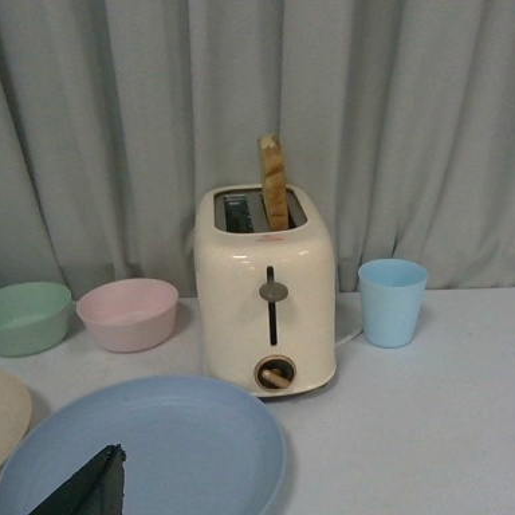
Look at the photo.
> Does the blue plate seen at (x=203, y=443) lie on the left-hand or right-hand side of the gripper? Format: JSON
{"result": "left"}
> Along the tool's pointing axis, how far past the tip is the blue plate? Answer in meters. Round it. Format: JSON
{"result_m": 0.29}
